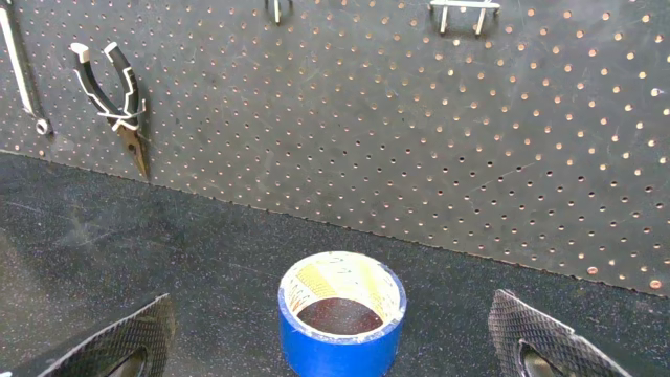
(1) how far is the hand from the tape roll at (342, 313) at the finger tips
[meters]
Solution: 0.209 metres.
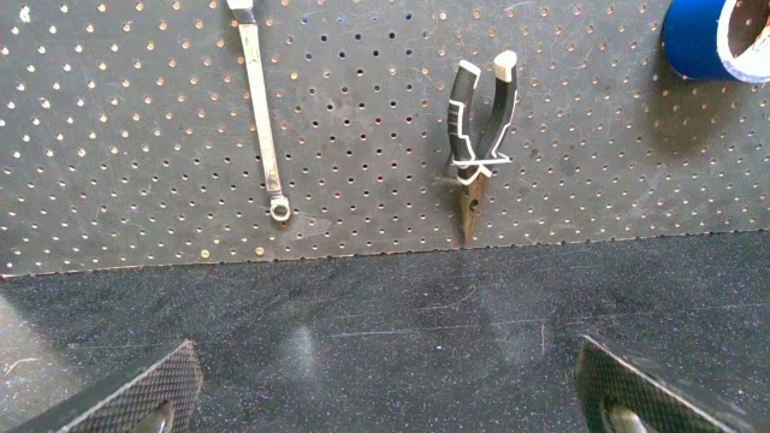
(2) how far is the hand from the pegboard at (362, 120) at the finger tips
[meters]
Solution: 0.256 metres.
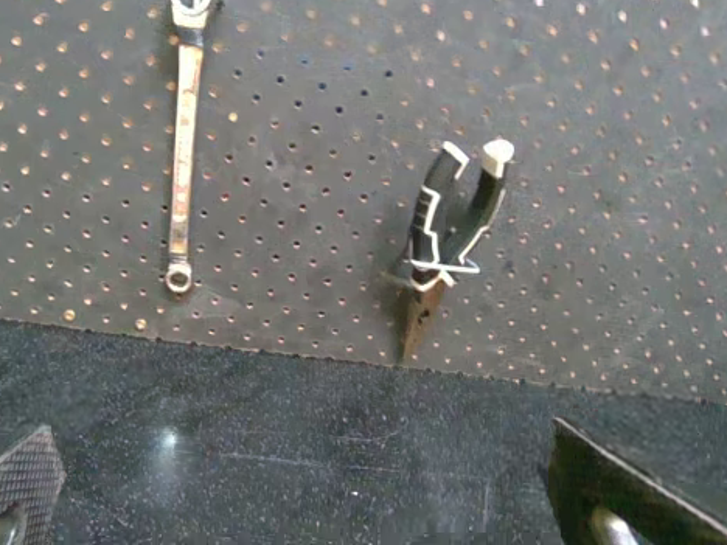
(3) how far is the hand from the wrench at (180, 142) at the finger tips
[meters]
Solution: 0.254 metres.
